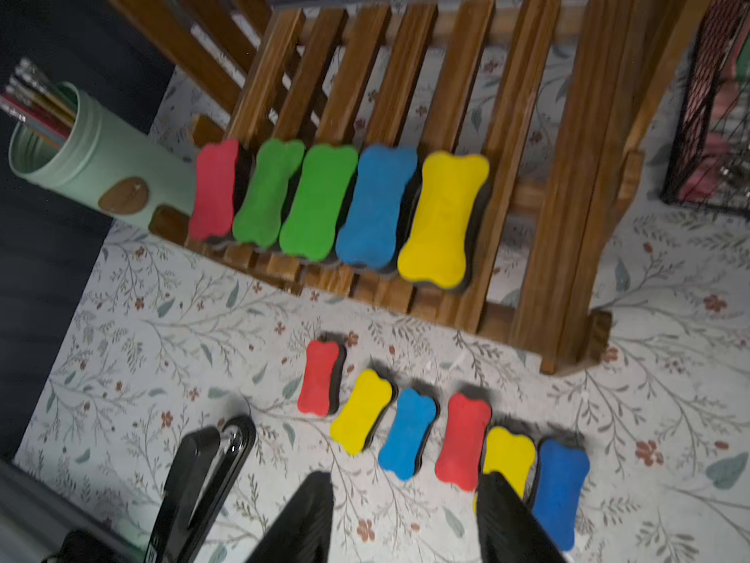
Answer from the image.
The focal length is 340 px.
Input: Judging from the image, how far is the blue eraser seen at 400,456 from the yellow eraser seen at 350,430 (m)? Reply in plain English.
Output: Straight-line distance, the blue eraser seen at 400,456 to the yellow eraser seen at 350,430: 0.054 m.
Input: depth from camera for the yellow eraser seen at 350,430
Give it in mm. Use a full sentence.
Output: The distance from the camera to the yellow eraser seen at 350,430 is 323 mm.
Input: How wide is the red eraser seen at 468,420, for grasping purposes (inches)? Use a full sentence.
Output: The span of the red eraser seen at 468,420 from edge to edge is 1.3 in.
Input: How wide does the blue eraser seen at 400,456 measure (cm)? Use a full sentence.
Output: The true width of the blue eraser seen at 400,456 is 3.3 cm.
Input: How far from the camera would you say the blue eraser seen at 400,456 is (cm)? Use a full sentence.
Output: The camera sees the blue eraser seen at 400,456 at a depth of 30.4 cm.
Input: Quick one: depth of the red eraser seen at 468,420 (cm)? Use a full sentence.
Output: The red eraser seen at 468,420 sits 29.4 cm from the camera.
